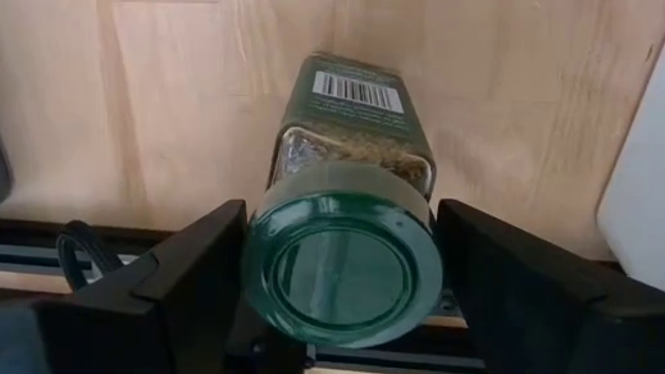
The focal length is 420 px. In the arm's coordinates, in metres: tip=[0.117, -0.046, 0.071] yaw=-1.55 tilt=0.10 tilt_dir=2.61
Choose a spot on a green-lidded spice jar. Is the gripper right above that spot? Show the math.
Green-lidded spice jar: at (340, 252)
Going straight down, the gripper lands at: (340, 224)
Gap right in the image ≈ -0.002 m
Gap up in the image ≈ 0.009 m, after correcting for the viewing angle (in raw pixels, the point is below the landing spot)
Image right, in the arm's axes = (cos(yaw), sin(yaw)) = (cos(-1.55), sin(-1.55)) = (0.021, -1.000)
Image up, in the arm's axes = (-sin(yaw), cos(yaw)) = (1.000, 0.021)
Move = gap right · image right + gap up · image up = -0.002 · (0.021, -1.000) + 0.009 · (1.000, 0.021) = (0.009, 0.002) m
New position = tip + move = (0.117, -0.046) + (0.009, 0.002) = (0.126, -0.044) m
Length of the move = √(0.009² + 0.002²) = 0.009 m
Lined up (within 0.02 m)? 0.009 < 0.02, so yes
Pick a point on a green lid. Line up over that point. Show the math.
Green lid: at (274, 252)
Going straight down, the gripper lands at: (340, 224)
Gap right in the image ≈ -0.015 m
Gap up in the image ≈ 0.008 m, after correcting for the viewing angle (in raw pixels, the point is below the landing spot)
Image right, in the arm's axes = (cos(yaw), sin(yaw)) = (cos(-1.55), sin(-1.55)) = (0.021, -1.000)
Image up, in the arm's axes = (-sin(yaw), cos(yaw)) = (1.000, 0.021)
Move = gap right · image right + gap up · image up = -0.015 · (0.021, -1.000) + 0.008 · (1.000, 0.021) = (0.008, 0.015) m
New position = tip + move = (0.117, -0.046) + (0.008, 0.015) = (0.125, -0.031) m
Length of the move = √(0.008² + 0.015²) = 0.017 m
Lined up before moving (within 0.02 m)? 0.017 < 0.02, so yes
